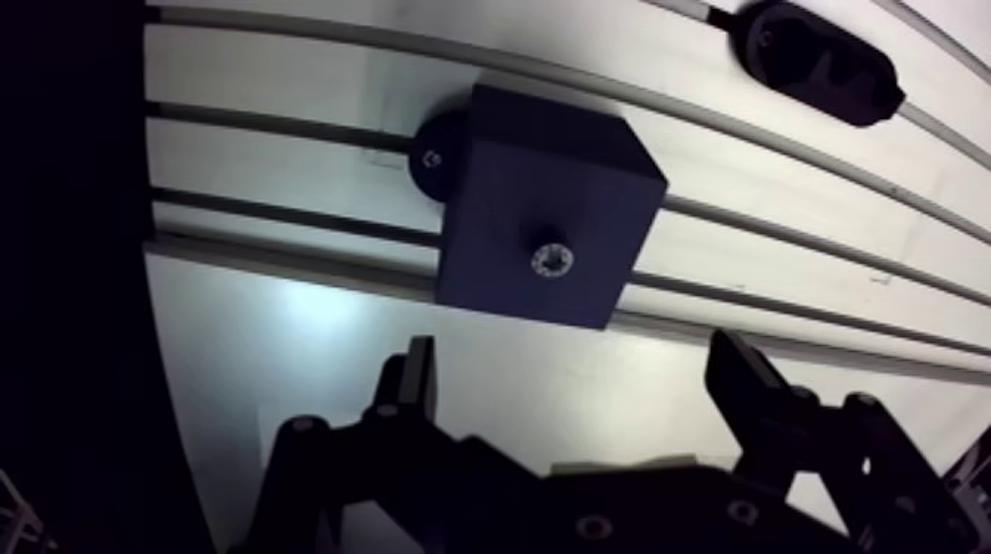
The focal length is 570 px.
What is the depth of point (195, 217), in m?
0.284
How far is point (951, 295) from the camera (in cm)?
32.6
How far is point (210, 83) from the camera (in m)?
0.240
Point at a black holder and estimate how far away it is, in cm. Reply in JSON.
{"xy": [820, 61], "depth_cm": 19.7}
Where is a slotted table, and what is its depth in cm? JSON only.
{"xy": [295, 161], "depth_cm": 26.7}
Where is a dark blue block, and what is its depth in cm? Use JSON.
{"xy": [546, 207], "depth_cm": 20.6}
